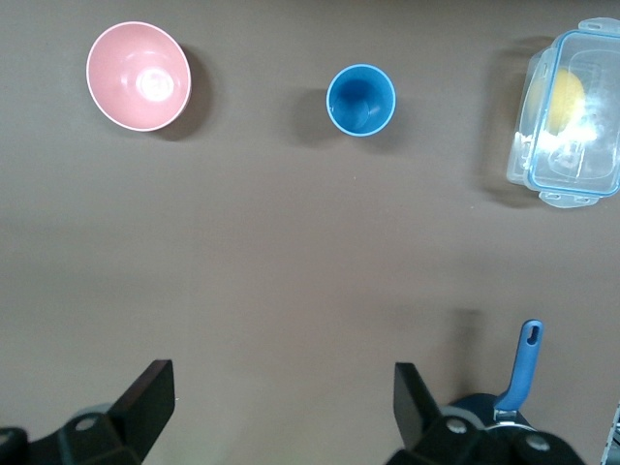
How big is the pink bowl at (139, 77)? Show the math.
Physical span: about 13.6 cm
Opposite edges: (102, 112), (173, 41)
Span in the image = sqrt((173 - 102)^2 + (112 - 41)^2) = 100 px
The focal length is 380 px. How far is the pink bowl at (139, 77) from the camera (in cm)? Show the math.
Depth = focal length * physical span / span in the image = 380 * 13.6 / 100 = 51.7 cm
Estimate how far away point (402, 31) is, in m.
0.530
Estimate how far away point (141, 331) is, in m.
0.612
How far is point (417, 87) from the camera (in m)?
0.545
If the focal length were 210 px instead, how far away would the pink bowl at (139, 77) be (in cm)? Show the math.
Depth = focal length * physical span / span in the image = 210 * 13.6 / 100 = 28.6 cm
